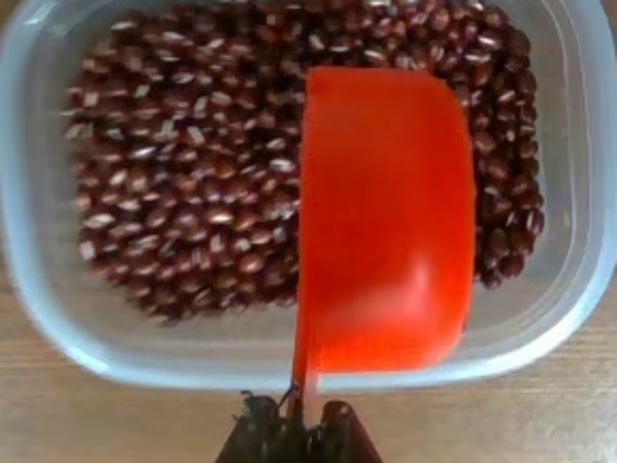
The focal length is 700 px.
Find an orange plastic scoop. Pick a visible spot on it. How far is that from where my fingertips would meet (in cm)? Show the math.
Where the fingertips would meet: at (308, 436), depth ≈ 9.5 cm
Orange plastic scoop: at (385, 248), depth ≈ 11.2 cm
Ahead = object depth - fingertip depth = 11.2 - 9.5 = 1.7 cm
Right of the fingertips ≈ 1.2 cm
Down from the fingertips ≈ -2.4 cm
Total distance = √(ahead² + right² + down²) = √(1.7² + 1.2² + (-2.4)²) = 3.2 cm
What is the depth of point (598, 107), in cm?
16.1
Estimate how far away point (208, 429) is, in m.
0.267
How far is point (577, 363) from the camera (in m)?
0.240
